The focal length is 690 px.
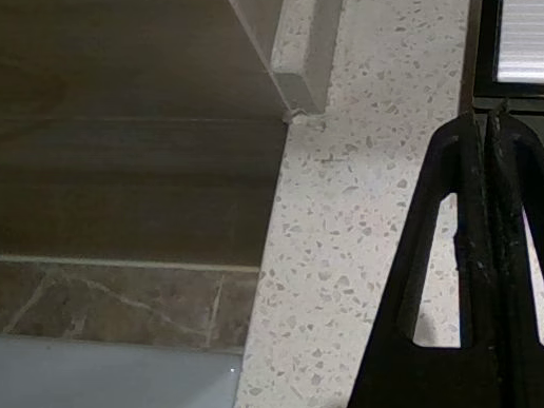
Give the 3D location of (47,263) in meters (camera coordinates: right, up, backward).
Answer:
(-0.200, -0.053, -0.693)

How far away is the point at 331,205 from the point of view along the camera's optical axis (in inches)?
13.15

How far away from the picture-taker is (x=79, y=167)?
468 mm

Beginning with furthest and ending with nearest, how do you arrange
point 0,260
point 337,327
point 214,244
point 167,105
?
point 0,260 → point 214,244 → point 167,105 → point 337,327

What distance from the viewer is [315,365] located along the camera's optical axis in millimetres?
305

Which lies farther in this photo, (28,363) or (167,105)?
(28,363)

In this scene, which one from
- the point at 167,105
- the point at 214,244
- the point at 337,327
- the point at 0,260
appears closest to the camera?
the point at 337,327

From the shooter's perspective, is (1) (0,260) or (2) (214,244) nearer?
(2) (214,244)

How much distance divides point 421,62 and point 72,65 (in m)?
0.171

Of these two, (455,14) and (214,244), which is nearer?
(455,14)

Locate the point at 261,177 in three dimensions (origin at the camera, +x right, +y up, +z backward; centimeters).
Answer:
(-0.4, 1.6, -43.0)

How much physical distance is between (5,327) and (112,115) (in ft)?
1.168

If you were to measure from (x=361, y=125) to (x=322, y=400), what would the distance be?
0.442 ft

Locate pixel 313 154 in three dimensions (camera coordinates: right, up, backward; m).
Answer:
(0.022, 0.025, -0.348)

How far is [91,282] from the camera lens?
67.0 centimetres

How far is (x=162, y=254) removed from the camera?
62.5 centimetres

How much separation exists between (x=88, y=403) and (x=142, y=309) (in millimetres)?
89

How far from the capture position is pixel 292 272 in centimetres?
32.6

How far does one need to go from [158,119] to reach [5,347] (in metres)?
0.339

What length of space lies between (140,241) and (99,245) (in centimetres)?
4.5

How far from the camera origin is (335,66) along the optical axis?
36.8 cm

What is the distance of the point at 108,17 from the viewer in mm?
308

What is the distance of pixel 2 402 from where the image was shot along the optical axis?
2.013 feet
